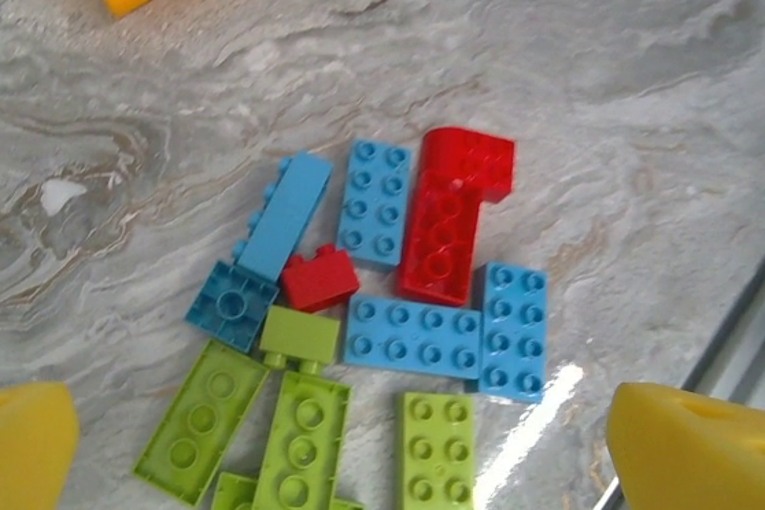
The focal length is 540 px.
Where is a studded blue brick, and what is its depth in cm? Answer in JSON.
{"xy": [233, 300], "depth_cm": 24.4}
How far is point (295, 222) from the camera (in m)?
0.248
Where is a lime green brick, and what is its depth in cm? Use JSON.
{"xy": [181, 458], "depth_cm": 22.9}
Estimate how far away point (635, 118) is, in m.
0.332
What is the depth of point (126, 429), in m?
0.238
